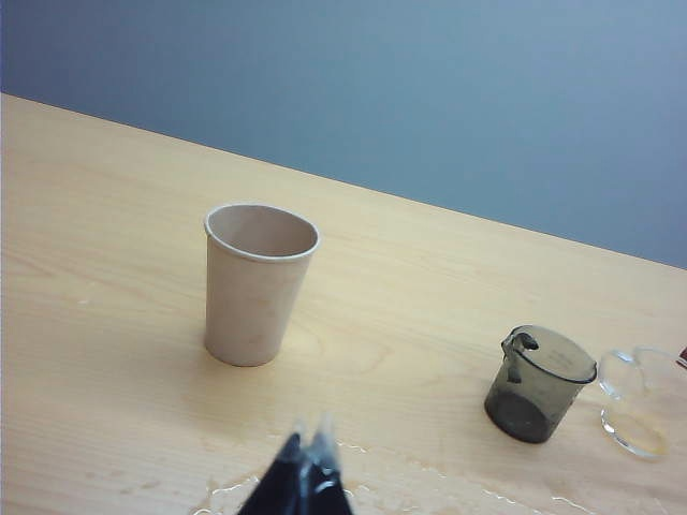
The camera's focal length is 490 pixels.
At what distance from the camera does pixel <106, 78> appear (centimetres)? Around 67.3 cm
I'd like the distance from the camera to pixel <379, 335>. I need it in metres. Around 0.404 m
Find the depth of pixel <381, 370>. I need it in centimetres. Around 36.6 cm
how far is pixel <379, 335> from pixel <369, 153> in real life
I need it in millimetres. Around 368 mm
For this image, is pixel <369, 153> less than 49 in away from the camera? Yes
